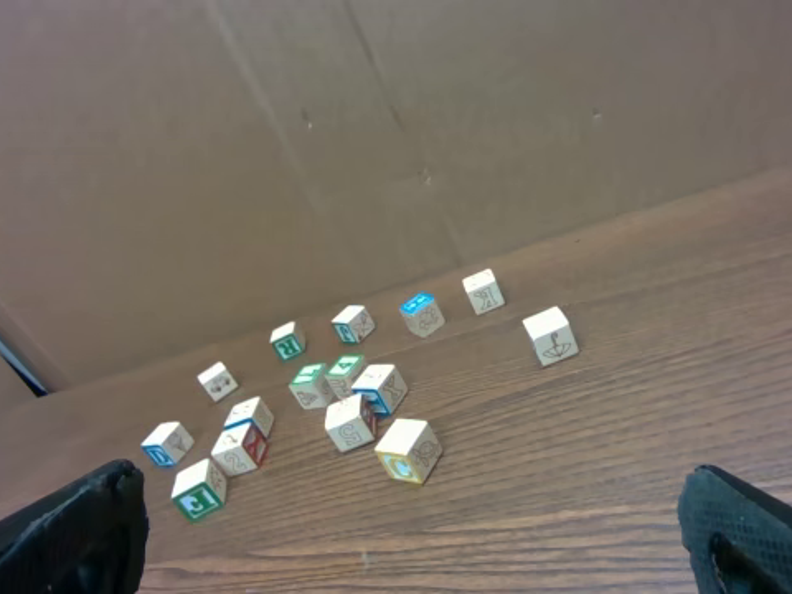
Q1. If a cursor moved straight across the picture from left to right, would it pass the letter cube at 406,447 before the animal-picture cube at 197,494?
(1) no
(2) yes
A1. (1) no

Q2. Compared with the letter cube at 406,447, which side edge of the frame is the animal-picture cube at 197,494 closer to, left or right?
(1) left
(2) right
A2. (1) left

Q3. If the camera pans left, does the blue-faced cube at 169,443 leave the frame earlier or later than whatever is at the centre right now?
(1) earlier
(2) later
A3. (2) later

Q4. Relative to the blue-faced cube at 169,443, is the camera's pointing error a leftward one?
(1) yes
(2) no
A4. (2) no

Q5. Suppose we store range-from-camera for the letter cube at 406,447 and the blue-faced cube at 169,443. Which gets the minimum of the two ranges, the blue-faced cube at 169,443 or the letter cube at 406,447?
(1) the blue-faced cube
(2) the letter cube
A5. (2) the letter cube

